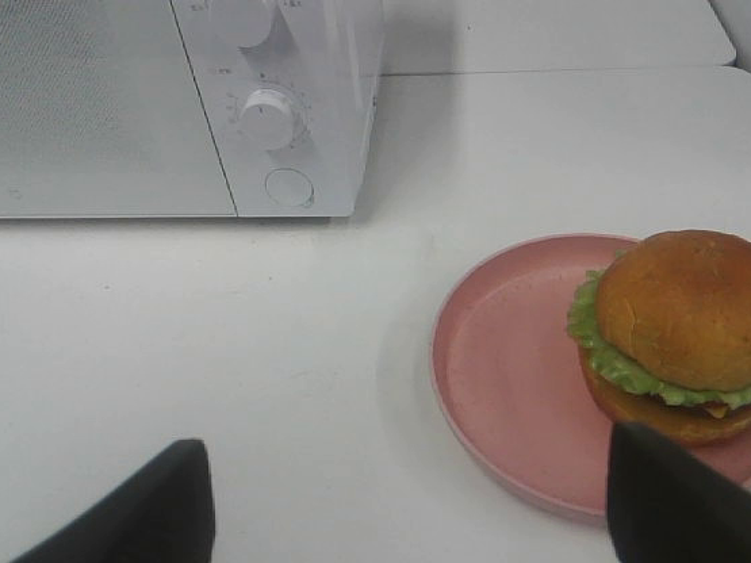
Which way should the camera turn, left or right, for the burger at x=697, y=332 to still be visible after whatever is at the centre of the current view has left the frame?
right
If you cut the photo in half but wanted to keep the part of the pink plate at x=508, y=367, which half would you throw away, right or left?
left
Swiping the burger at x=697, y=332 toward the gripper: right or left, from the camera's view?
left
